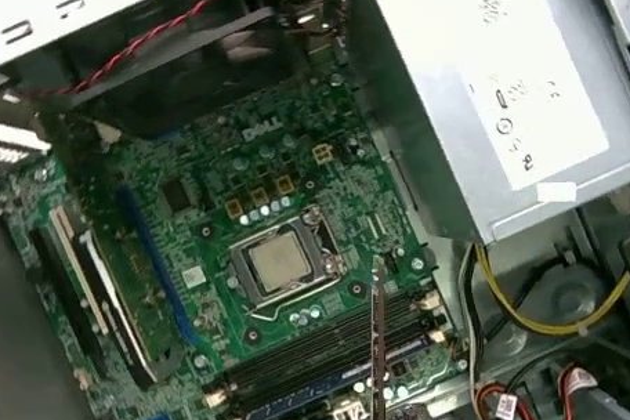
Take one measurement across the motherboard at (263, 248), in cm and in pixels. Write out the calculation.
Actual span ≈ 24.3 cm
Endpoints: (56, 333), (398, 194)
Apparent span = √((398 - 56)² + (333 - 194)²) = 369 px
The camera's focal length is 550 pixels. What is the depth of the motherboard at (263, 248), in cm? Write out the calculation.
Distance = focal length × actual span / apparent span = 550 × 24.3 / 369 = 36.2 cm
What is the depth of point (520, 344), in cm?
37.3
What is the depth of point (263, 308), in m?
0.36
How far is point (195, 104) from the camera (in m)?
0.28
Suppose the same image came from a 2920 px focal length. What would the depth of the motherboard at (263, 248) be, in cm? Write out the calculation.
Distance = focal length × actual span / apparent span = 2920 × 24.3 / 369 = 192.3 cm
